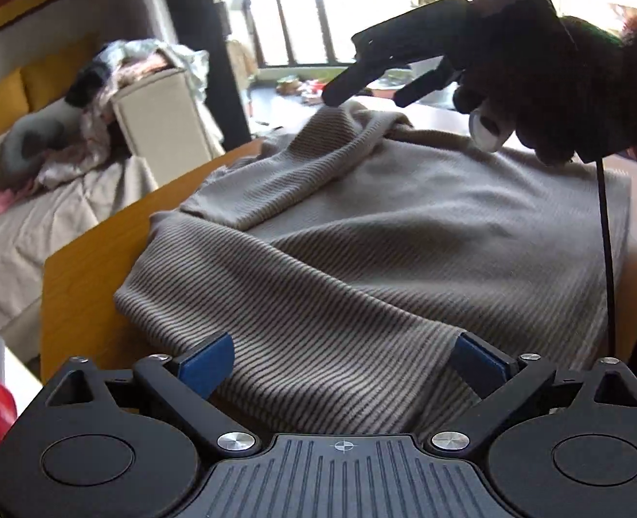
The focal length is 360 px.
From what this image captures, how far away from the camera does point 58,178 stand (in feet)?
3.014

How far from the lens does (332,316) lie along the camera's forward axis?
0.182 meters

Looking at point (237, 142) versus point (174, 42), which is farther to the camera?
point (237, 142)

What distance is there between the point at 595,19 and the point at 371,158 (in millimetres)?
1986

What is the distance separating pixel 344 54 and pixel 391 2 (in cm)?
79.1

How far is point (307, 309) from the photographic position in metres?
0.188

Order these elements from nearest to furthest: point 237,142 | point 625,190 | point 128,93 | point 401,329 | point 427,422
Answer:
point 427,422, point 401,329, point 625,190, point 128,93, point 237,142

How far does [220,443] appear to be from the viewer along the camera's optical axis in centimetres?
6.3

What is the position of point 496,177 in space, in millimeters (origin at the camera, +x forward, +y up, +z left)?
(292, 72, -158)

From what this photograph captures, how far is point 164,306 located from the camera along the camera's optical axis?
0.217 metres

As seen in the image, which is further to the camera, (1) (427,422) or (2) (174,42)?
(2) (174,42)

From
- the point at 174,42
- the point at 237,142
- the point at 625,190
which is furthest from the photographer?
the point at 237,142

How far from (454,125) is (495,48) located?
0.278 m

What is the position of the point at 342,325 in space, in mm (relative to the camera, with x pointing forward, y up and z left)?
(179, -33, -12)

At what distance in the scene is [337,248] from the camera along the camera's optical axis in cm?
23.3

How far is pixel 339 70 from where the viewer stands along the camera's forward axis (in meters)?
2.849

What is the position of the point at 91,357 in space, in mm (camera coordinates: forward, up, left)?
(243, -79, 182)

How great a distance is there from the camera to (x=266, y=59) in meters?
3.850

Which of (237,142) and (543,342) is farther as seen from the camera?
(237,142)

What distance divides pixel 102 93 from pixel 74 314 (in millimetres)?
864

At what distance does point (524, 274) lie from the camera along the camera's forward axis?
0.201 metres

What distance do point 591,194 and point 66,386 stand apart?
14.39 inches

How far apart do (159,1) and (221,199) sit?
4.396 feet
